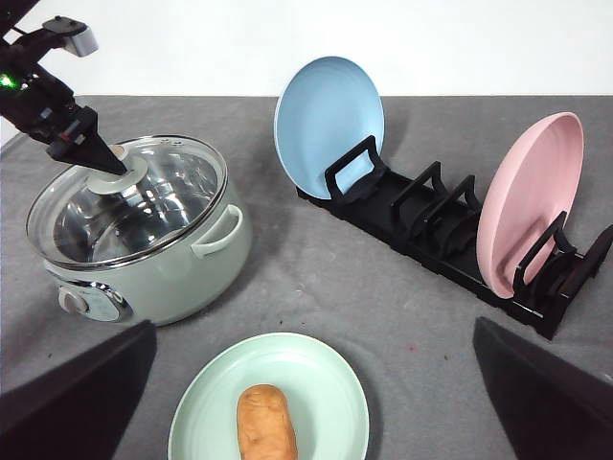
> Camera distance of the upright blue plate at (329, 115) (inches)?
Roughly 25.5 in from the viewpoint.
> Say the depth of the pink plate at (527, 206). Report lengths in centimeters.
50.9 cm.
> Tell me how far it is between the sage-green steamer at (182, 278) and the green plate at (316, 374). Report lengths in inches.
~7.3 in
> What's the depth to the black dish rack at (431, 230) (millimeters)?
The camera is 539 mm from the black dish rack at (431, 230).
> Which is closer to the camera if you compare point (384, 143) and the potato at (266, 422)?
That would be the potato at (266, 422).
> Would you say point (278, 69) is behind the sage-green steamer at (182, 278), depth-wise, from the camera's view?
Yes
